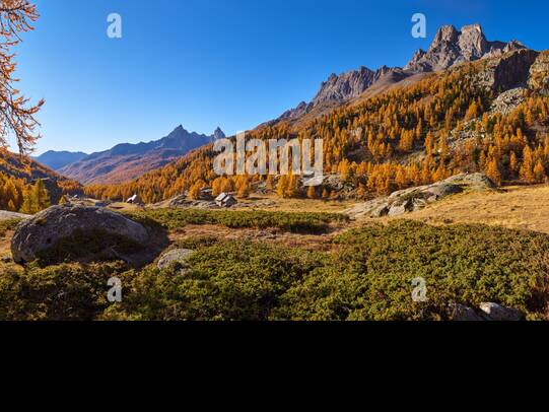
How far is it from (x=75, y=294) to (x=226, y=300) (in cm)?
463

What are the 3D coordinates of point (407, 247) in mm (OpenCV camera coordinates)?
(5175, 1617, 16325)

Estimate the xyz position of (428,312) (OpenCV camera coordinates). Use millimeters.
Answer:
(3695, 2556, 10048)

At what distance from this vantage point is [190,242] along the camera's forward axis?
17705 millimetres

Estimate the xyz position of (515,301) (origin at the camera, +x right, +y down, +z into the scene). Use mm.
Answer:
(6157, 2468, 10762)

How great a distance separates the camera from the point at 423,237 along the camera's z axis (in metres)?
18.0

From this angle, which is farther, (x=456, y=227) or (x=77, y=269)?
(x=456, y=227)

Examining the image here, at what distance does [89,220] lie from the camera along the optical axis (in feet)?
57.2

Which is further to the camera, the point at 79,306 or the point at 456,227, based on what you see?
the point at 456,227

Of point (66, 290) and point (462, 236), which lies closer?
point (66, 290)

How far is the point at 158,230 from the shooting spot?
67.3 feet

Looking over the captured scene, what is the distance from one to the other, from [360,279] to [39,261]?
38.0 feet

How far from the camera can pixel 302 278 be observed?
12937 mm

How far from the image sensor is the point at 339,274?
42.4 ft

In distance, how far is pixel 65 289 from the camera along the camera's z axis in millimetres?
12167

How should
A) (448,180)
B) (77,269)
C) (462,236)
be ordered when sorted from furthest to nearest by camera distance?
(448,180) → (462,236) → (77,269)

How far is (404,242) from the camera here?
1712 cm

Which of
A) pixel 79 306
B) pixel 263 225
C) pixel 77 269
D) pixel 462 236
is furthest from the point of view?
pixel 263 225

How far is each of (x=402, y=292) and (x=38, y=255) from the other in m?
13.3

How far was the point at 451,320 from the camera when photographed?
9711 millimetres

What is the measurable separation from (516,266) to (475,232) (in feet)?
17.8

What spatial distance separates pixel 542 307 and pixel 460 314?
8.61 feet

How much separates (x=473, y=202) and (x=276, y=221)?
20.7 m
